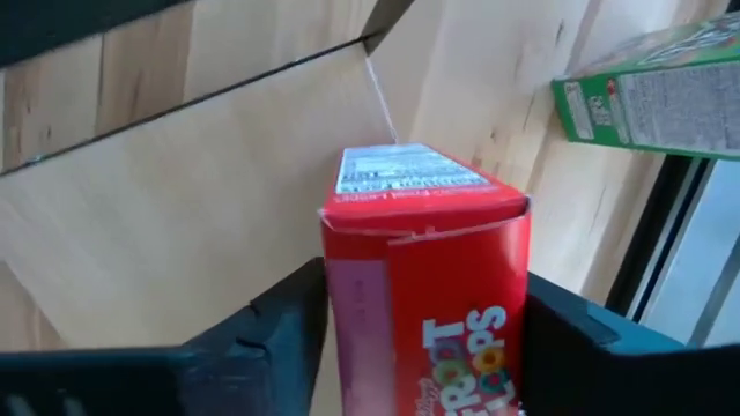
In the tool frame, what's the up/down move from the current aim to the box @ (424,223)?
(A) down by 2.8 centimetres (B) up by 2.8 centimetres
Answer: B
